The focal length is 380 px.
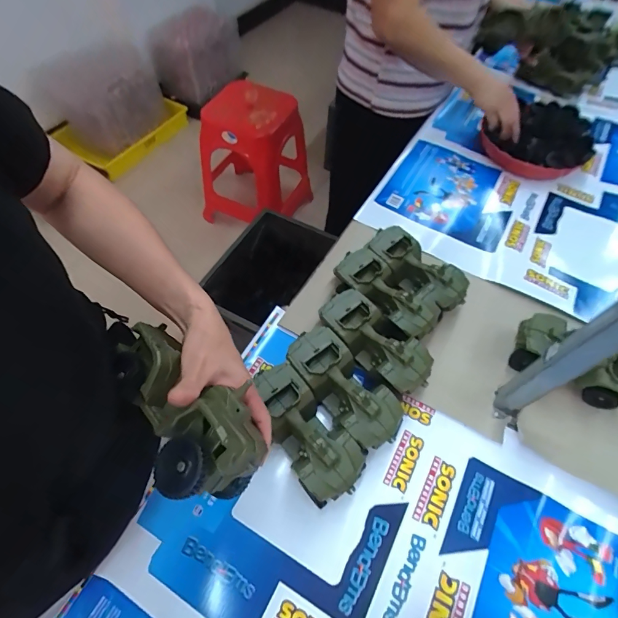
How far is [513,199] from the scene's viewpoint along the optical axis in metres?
0.795

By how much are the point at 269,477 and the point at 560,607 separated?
0.370 m

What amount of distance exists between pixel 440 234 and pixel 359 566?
582 millimetres

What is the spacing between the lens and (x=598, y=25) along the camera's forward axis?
3.657 feet

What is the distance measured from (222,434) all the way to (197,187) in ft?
6.196

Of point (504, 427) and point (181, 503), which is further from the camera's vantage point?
point (504, 427)

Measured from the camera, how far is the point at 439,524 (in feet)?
1.562

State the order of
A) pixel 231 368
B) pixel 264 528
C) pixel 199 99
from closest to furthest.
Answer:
1. pixel 231 368
2. pixel 264 528
3. pixel 199 99

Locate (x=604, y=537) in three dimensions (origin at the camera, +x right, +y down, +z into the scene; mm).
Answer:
(377, 291, 478)

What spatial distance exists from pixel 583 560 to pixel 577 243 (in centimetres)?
54.2

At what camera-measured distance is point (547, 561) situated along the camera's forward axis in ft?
1.507

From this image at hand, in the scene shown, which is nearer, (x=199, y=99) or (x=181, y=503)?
(x=181, y=503)

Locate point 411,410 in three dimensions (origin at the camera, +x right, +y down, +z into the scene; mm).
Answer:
(151, 149, 552)

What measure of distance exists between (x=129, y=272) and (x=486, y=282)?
23.12 inches

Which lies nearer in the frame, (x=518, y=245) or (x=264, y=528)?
(x=264, y=528)

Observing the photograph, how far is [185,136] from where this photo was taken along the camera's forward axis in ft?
6.105

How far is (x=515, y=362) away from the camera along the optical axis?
57.8 cm

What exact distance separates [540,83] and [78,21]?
1652 mm

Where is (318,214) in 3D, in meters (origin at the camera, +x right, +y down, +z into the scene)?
(0.050, -0.491, 1.955)

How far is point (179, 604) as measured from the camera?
1.396 feet

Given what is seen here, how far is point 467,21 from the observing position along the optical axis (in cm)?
80.1

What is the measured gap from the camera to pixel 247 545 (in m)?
0.457

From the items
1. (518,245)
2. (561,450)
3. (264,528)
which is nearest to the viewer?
(264,528)
